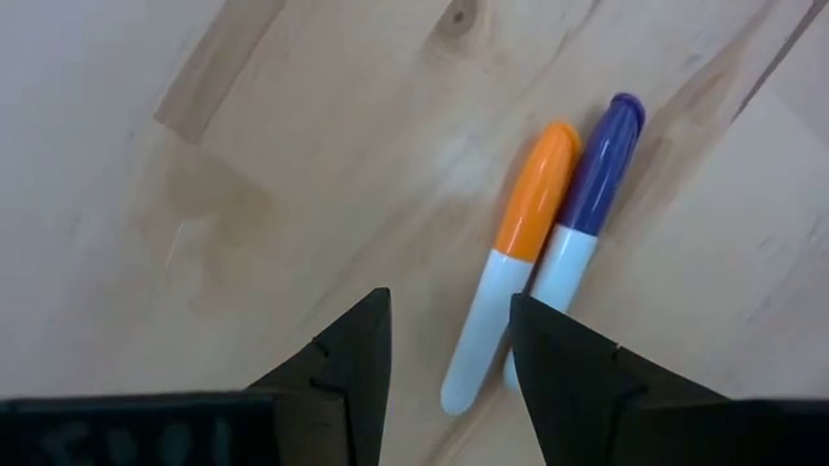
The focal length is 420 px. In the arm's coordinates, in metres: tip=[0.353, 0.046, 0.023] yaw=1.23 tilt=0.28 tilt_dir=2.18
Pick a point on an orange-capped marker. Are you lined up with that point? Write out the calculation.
Orange-capped marker: pixel (511, 264)
Where the gripper would land: (445, 296)
Offset right in the image ~ 0.015 m
Offset up in the image ~ 0.012 m
Image right, in the arm's axes = (cos(yaw), sin(yaw)) = (cos(1.23), sin(1.23)) = (0.334, 0.942)
Image up, in the arm's axes = (-sin(yaw), cos(yaw)) = (-0.942, 0.334)
Move = offset right * image right + offset up * image up = 0.015 * (0.334, 0.942) + 0.012 * (-0.942, 0.334) = (-0.006, 0.018) m
Target = tip + move = (0.353, 0.046) + (-0.006, 0.018) = (0.347, 0.064) m
Distance to move = sqrt((-0.006)**2 + 0.018**2) = 0.019 m
Lined up (within 0.02 m)? 0.019 < 0.02, so yes
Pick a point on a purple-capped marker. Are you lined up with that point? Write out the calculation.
Purple-capped marker: pixel (584, 206)
Where the gripper would land: (445, 296)
Offset right in the image ~ 0.034 m
Offset up in the image ~ 0.027 m
Image right, in the arm's axes = (cos(yaw), sin(yaw)) = (cos(1.23), sin(1.23)) = (0.334, 0.942)
Image up, in the arm's axes = (-sin(yaw), cos(yaw)) = (-0.942, 0.334)
Move = offset right * image right + offset up * image up = 0.034 * (0.334, 0.942) + 0.027 * (-0.942, 0.334) = (-0.014, 0.041) m
Target = tip + move = (0.353, 0.046) + (-0.014, 0.041) = (0.339, 0.087) m
Distance to move = sqrt((-0.014)**2 + 0.041**2) = 0.043 m
Lined up (within 0.02 m)? 0.043 >= 0.02, so no
